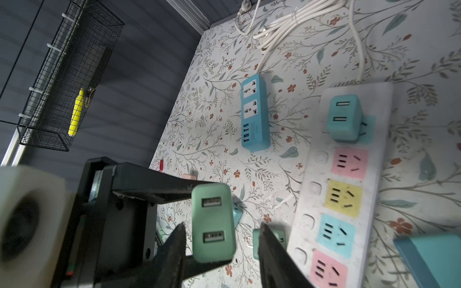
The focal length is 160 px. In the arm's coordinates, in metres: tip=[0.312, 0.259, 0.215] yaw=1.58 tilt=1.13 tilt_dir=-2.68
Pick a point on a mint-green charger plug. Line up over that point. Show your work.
Mint-green charger plug: pixel (213, 225)
Going straight down, the gripper lands at: (220, 232)
Error right in the picture ≈ -0.002 m
Error up in the picture ≈ 0.004 m
Picture right, in the arm's axes = (cos(yaw), sin(yaw)) = (cos(1.58), sin(1.58)) = (-0.009, 1.000)
Picture up, in the arm's axes = (-sin(yaw), cos(yaw)) = (-1.000, -0.009)
Move = error right × picture right + error up × picture up = -0.002 × (-0.009, 1.000) + 0.004 × (-1.000, -0.009) = (-0.004, -0.002) m
Goal = tip + move = (0.312, 0.259) + (-0.004, -0.002) = (0.308, 0.257) m
Distance to move = √((-0.004)² + (-0.002)²) = 0.004 m
Already lined up (within 0.02 m)? 0.004 < 0.02, so yes
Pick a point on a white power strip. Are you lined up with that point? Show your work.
White power strip: pixel (373, 174)
Going straight down, the gripper lands at: (220, 232)
Error right in the picture ≈ 0.080 m
Error up in the picture ≈ 0.053 m
Picture right, in the arm's axes = (cos(yaw), sin(yaw)) = (cos(1.58), sin(1.58)) = (-0.009, 1.000)
Picture up, in the arm's axes = (-sin(yaw), cos(yaw)) = (-1.000, -0.009)
Move = error right × picture right + error up × picture up = 0.080 × (-0.009, 1.000) + 0.053 × (-1.000, -0.009) = (-0.054, 0.080) m
Goal = tip + move = (0.312, 0.259) + (-0.054, 0.080) = (0.258, 0.339) m
Distance to move = √((-0.054)² + 0.080²) = 0.097 m
Lined up (within 0.02 m)? 0.097 ≥ 0.02, so no
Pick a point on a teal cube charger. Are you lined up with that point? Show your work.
Teal cube charger: pixel (343, 117)
Going straight down, the gripper lands at: (220, 232)
Error right in the picture ≈ 0.075 m
Error up in the picture ≈ 0.106 m
Picture right, in the arm's axes = (cos(yaw), sin(yaw)) = (cos(1.58), sin(1.58)) = (-0.009, 1.000)
Picture up, in the arm's axes = (-sin(yaw), cos(yaw)) = (-1.000, -0.009)
Move = error right × picture right + error up × picture up = 0.075 × (-0.009, 1.000) + 0.106 × (-1.000, -0.009) = (-0.107, 0.074) m
Goal = tip + move = (0.312, 0.259) + (-0.107, 0.074) = (0.205, 0.333) m
Distance to move = √((-0.107)² + 0.074²) = 0.130 m
Lined up (within 0.02 m)? 0.130 ≥ 0.02, so no
